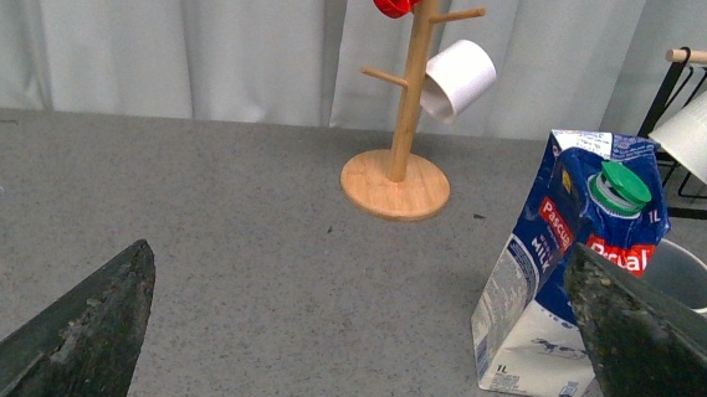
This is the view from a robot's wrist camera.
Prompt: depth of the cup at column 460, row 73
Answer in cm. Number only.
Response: 51.1

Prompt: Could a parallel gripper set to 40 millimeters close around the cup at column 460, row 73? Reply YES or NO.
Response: NO

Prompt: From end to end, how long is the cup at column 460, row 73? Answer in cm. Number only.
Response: 9.2

